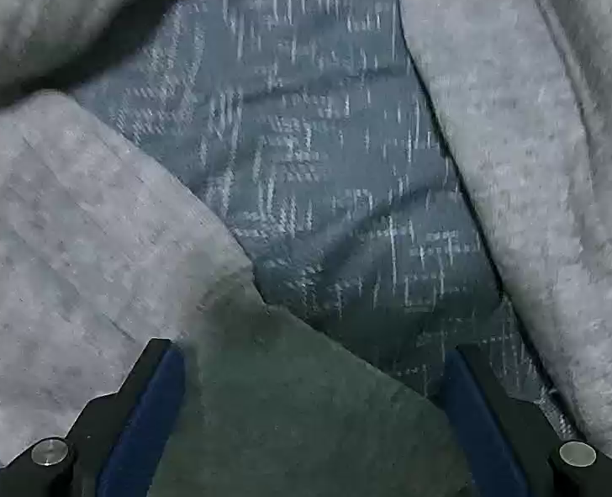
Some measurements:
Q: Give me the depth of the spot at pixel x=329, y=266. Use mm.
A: ~141 mm.
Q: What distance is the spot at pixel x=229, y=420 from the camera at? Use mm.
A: ~128 mm.
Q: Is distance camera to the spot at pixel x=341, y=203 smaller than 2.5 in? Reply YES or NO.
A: NO.
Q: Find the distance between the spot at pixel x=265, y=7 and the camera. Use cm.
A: ~15.9 cm.
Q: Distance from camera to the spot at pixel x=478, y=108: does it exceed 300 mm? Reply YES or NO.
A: NO.
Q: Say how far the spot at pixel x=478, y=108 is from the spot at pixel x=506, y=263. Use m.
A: ~0.047 m.
